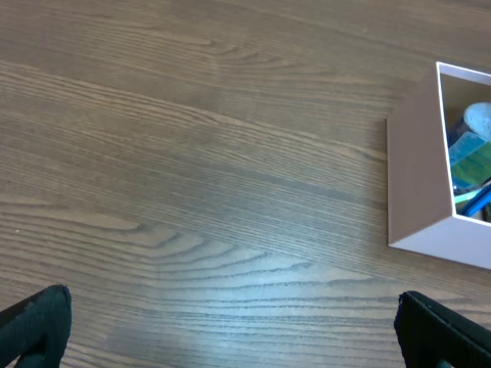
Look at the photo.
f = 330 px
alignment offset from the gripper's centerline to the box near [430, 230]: right 0.182 m, then down 0.102 m
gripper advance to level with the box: 0.189 m
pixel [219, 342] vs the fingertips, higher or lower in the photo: lower
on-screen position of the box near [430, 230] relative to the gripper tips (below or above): above
